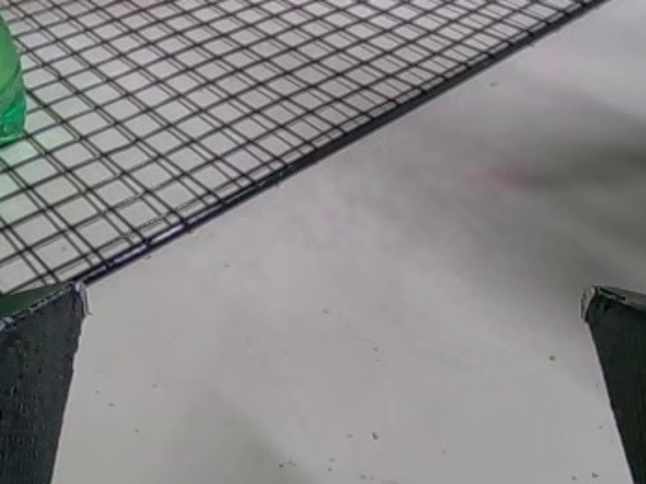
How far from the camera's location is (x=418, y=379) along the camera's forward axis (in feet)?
0.538

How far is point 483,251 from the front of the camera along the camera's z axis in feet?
0.644

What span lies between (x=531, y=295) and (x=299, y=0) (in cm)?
17.5

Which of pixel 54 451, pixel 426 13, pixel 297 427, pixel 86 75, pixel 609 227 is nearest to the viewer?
pixel 54 451

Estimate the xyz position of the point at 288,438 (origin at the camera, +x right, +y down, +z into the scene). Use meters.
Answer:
(-0.007, 0.041, 0.151)

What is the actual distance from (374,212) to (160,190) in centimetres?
6.2

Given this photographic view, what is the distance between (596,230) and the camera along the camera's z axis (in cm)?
20.4

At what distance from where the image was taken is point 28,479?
77 mm

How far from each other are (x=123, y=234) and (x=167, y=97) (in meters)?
0.070

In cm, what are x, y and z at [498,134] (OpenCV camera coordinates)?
(5.5, -3.4, 23.7)

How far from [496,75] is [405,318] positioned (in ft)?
0.409

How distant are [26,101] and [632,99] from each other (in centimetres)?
20.6

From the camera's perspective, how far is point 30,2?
0.973 ft

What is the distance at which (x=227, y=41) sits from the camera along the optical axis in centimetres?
27.6

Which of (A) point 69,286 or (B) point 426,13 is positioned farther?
(B) point 426,13

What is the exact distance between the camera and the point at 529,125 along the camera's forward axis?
0.242 meters

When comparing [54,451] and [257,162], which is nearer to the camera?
[54,451]

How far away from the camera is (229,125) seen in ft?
0.775

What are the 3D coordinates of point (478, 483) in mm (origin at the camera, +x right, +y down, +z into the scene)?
(30, 47, 145)

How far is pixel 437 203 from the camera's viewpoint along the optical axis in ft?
0.689

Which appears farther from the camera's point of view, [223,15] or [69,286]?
[223,15]

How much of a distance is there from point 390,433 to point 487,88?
0.482 ft

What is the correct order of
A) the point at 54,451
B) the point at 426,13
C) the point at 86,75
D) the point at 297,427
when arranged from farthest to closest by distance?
the point at 426,13
the point at 86,75
the point at 297,427
the point at 54,451
